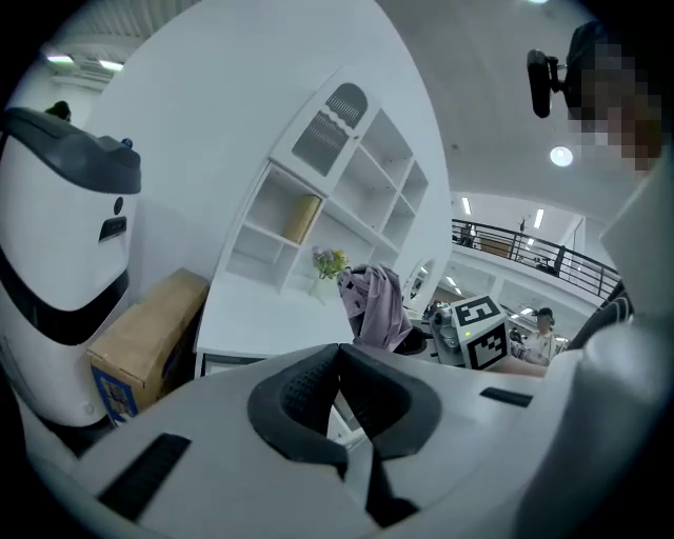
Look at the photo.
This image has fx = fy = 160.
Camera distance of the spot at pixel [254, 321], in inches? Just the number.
17.7
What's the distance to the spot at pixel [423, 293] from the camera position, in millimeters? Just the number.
2196
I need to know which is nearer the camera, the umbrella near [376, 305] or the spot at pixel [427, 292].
umbrella near [376, 305]
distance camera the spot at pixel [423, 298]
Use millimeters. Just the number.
2270
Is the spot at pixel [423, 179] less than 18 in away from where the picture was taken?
No.
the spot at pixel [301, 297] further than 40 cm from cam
Yes.
